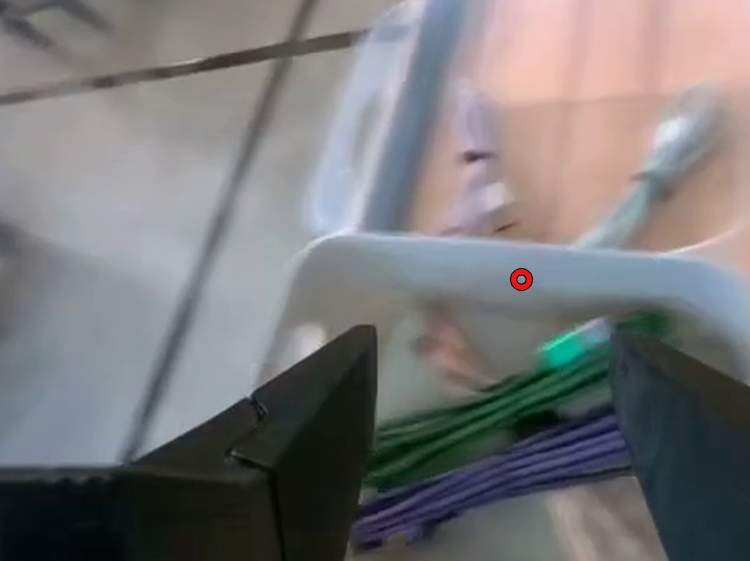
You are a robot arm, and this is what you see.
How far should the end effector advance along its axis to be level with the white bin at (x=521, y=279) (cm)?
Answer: 13.3cm.
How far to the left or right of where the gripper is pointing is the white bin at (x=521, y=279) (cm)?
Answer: Right by 1.9cm.
